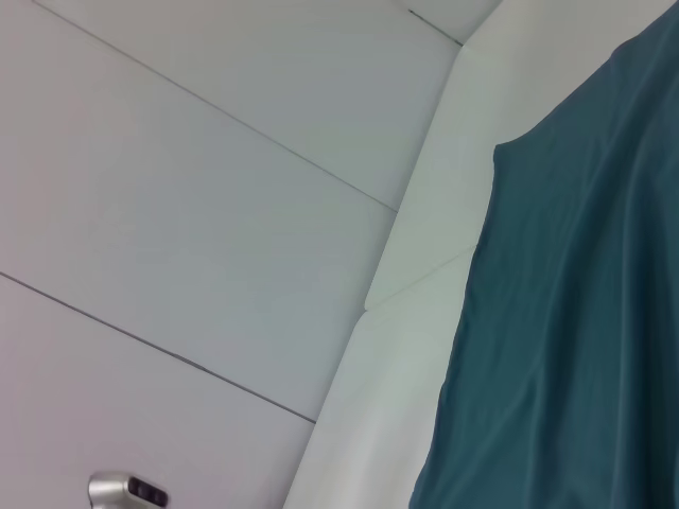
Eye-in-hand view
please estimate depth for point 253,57 1118 mm
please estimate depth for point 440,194 940 mm
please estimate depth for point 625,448 346 mm
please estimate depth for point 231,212 1020 mm
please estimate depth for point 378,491 646 mm
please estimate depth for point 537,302 516 mm
